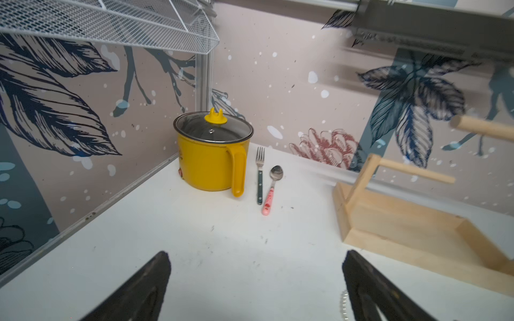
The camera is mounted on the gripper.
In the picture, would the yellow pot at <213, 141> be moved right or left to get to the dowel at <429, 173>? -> right
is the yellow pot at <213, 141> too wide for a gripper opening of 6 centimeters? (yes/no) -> Yes.
